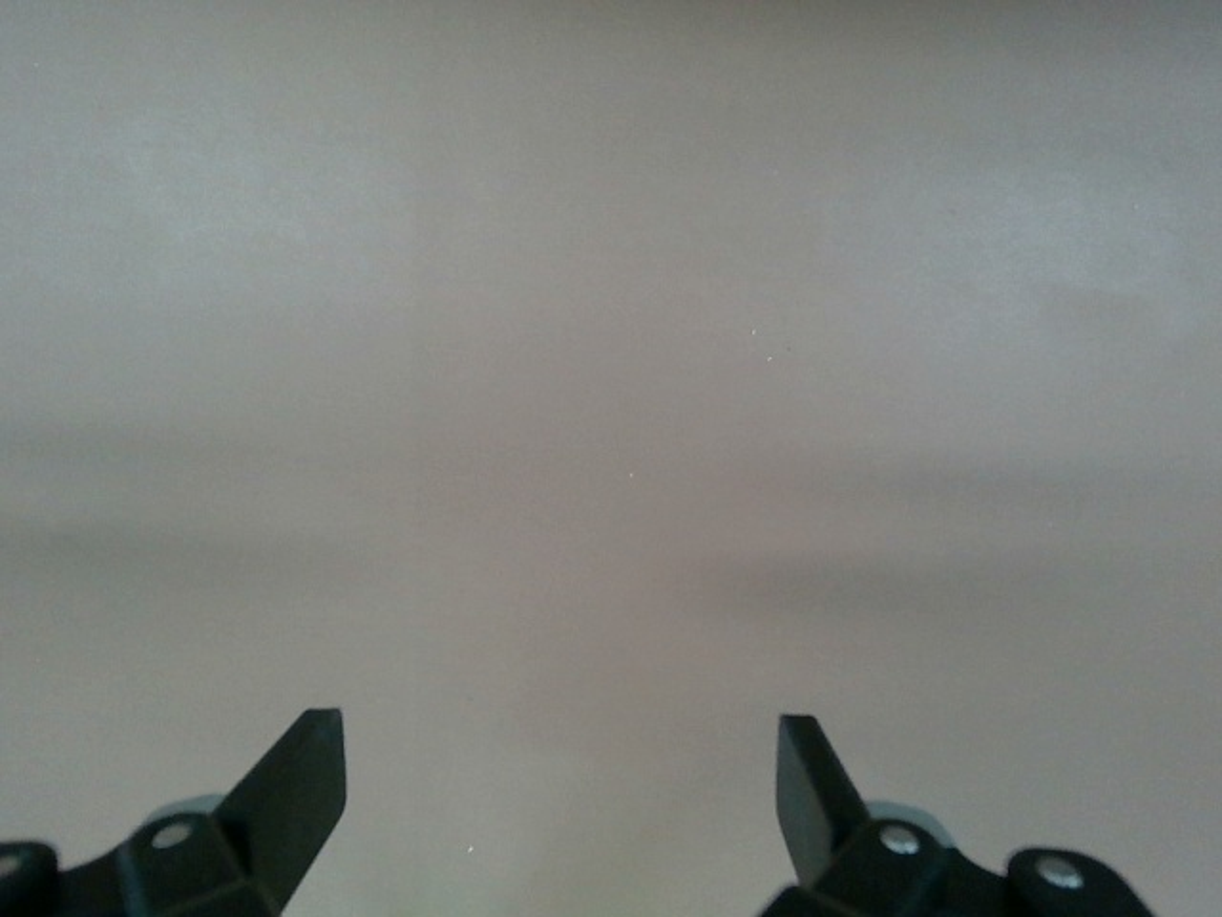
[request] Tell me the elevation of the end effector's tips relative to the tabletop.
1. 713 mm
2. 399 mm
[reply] 2. 399 mm
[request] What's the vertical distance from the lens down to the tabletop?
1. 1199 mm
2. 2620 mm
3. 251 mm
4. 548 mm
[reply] 4. 548 mm
